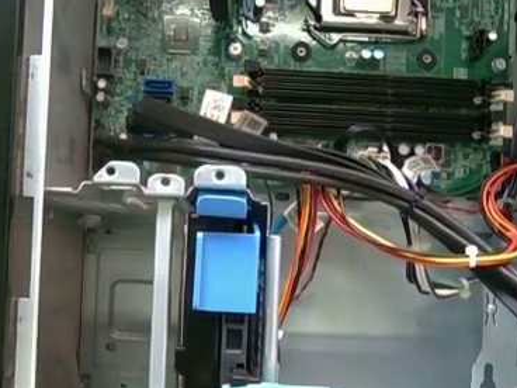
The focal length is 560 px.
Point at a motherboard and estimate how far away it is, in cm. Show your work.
Pixel: (332, 18)
Endpoints: (98, 26), (509, 44)
Apparent span = sqrt((509 - 98)^2 + (44 - 26)^2) = 411 px
True span ≈ 24.5 cm
Depth = focal length * true span / apparent span = 560 * 24.5 / 411 = 33.4 cm
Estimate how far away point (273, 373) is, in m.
0.19
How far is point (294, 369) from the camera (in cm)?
33.9
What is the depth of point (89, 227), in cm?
33.6
